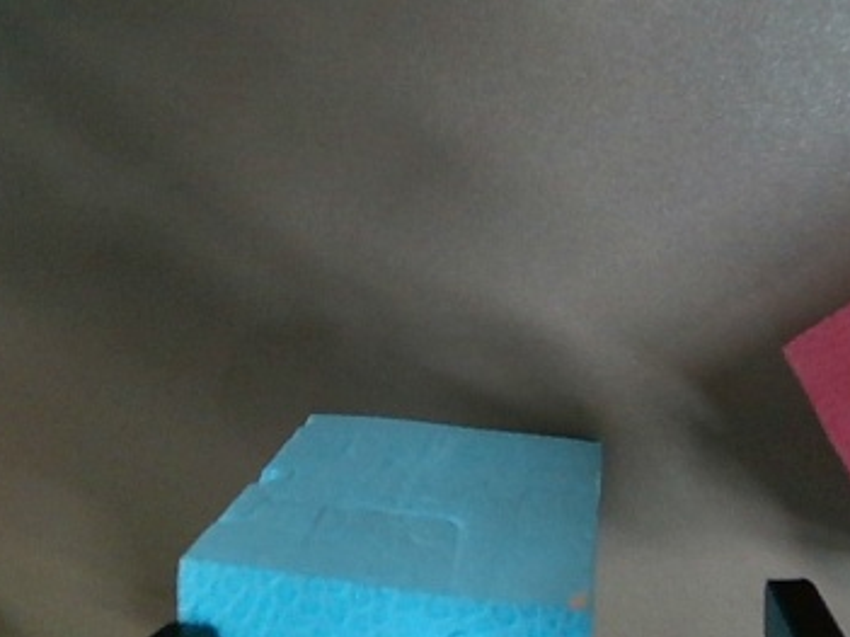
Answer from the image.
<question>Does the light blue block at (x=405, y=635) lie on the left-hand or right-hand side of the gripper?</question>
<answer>Left</answer>
